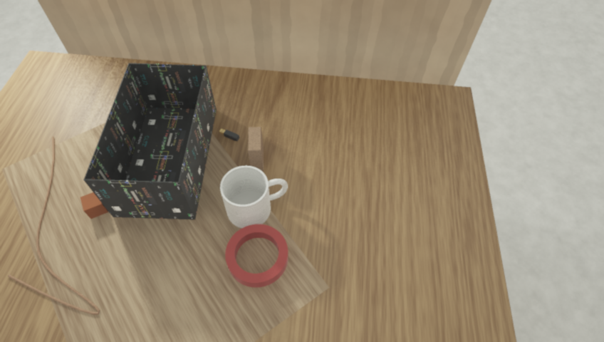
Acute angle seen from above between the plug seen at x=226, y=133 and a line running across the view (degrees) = 27
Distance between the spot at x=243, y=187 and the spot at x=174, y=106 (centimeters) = 27.6
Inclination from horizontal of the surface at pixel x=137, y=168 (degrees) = 0
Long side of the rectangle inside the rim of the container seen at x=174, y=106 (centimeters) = 27.2
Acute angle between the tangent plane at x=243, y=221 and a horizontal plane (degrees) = 90
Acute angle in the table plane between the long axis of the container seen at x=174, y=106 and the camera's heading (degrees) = 0
